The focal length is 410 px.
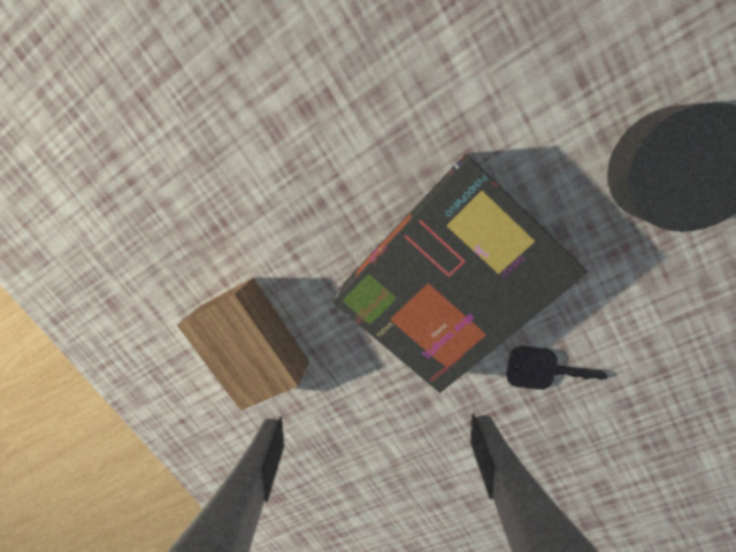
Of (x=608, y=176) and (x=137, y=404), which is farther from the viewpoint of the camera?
(x=137, y=404)

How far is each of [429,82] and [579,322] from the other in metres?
0.155

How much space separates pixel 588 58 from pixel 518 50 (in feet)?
0.105

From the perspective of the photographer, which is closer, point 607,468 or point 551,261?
point 551,261

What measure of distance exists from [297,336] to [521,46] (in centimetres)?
19.9

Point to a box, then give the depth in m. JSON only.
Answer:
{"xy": [457, 276], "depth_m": 0.209}

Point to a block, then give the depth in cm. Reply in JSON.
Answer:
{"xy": [245, 345], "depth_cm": 23.6}

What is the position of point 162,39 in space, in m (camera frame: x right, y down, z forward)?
(-0.105, -0.121, 0.210)

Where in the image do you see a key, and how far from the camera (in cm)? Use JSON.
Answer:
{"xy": [542, 368], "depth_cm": 24.3}

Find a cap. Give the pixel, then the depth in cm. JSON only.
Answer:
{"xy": [677, 167], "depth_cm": 17.9}

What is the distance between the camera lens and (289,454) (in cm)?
29.6

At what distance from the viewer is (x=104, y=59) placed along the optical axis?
0.217 m

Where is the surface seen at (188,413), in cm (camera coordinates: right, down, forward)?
(-12.9, 9.9, 29.4)

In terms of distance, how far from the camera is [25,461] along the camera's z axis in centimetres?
134.9

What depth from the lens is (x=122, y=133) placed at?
23.0cm

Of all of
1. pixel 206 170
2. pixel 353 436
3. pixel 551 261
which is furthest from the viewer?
pixel 353 436

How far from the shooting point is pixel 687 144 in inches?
6.92

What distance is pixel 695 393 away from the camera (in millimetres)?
240

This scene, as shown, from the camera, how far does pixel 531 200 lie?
214mm

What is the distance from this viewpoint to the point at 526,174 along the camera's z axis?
0.210 m

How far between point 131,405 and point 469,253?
264 mm
